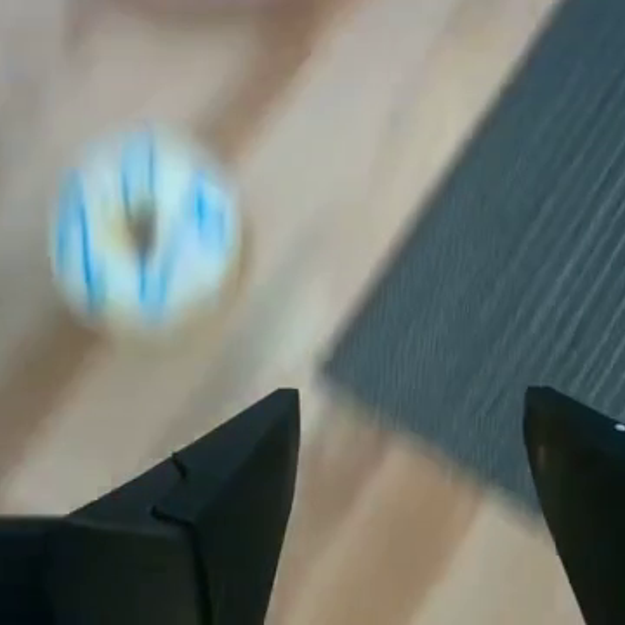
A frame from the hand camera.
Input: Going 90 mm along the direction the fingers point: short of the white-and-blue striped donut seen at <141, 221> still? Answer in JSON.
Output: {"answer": true}
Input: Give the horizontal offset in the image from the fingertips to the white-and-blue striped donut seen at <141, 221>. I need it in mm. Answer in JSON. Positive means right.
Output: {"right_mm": -107}
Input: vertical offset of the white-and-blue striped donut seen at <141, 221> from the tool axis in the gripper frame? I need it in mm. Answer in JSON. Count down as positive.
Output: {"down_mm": -13}
